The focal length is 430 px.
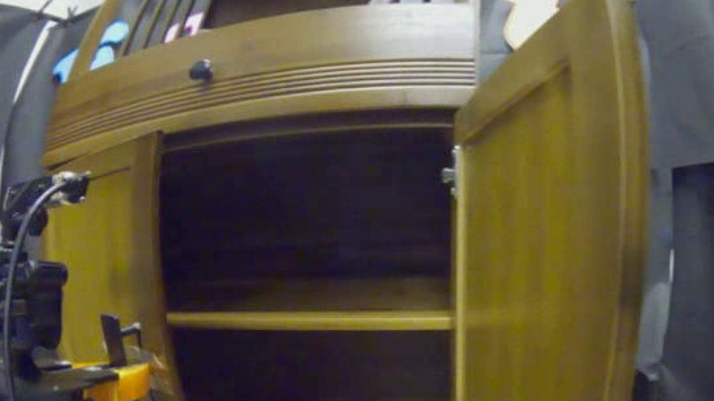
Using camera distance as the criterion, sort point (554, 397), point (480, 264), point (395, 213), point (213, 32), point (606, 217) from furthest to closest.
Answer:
point (395, 213) → point (213, 32) → point (480, 264) → point (554, 397) → point (606, 217)

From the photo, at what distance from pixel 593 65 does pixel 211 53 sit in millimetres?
418

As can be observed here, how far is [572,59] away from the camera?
0.494ft

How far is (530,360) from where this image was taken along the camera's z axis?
18.2cm

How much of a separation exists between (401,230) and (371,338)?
0.244m

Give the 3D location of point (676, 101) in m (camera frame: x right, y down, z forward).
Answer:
(0.722, -0.336, 0.792)

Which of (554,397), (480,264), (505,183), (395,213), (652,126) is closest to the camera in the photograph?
(554,397)

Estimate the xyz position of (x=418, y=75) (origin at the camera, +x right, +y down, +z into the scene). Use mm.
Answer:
(51, -139, 393)

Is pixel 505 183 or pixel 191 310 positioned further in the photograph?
pixel 191 310

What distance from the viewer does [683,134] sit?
757 millimetres

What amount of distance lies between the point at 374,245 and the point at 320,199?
0.411ft

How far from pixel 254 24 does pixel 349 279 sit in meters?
0.422

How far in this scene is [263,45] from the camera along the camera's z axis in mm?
426

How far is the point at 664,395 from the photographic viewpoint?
74.1 cm

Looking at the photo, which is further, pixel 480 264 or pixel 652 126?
pixel 652 126

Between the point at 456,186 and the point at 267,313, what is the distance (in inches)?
9.90

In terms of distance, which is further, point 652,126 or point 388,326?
point 652,126

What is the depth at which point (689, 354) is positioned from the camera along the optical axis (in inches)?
26.96

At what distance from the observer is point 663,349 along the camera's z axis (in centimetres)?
80.0

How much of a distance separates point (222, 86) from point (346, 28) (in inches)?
5.50

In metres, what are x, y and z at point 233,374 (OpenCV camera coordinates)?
(-0.271, 0.373, 0.771)

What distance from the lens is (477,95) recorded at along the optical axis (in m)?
0.309

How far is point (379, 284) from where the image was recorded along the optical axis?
0.574 metres
